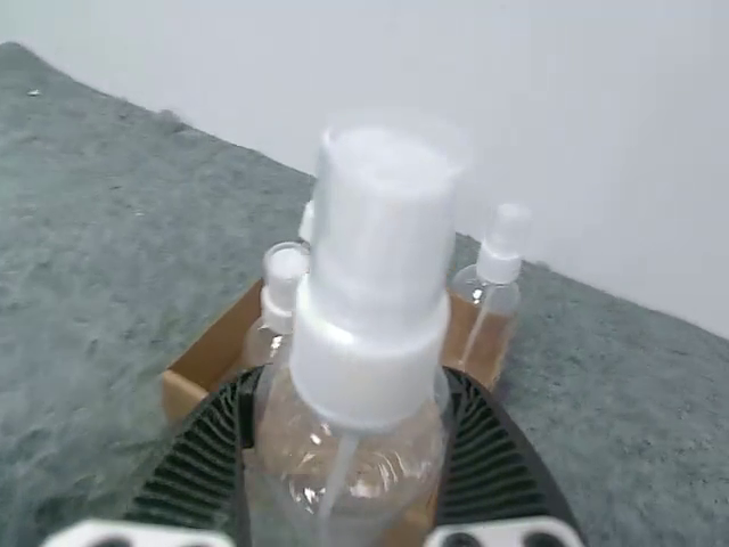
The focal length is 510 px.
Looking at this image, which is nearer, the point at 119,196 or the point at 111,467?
the point at 111,467

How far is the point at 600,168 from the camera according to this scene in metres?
0.40

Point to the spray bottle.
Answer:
(376, 262)

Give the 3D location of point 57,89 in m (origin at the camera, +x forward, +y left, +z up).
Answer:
(0.559, 0.346, 0.201)

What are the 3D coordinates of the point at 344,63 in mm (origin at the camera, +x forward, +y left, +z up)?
(440, 26, 180)

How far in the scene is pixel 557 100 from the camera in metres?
0.39

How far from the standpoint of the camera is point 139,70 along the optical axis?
53.7 centimetres

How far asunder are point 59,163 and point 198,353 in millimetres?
294

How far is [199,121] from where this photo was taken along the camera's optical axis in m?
0.54

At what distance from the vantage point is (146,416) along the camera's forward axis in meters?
0.30

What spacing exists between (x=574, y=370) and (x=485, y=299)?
0.13 meters

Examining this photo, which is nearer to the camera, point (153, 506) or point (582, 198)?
point (153, 506)

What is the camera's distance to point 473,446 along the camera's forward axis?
0.10 m

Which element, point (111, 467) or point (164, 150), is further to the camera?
point (164, 150)

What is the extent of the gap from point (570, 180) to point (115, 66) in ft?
1.56

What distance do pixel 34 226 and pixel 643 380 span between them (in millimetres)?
478

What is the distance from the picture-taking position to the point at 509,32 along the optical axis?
1.229 feet

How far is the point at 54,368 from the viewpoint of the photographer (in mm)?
316
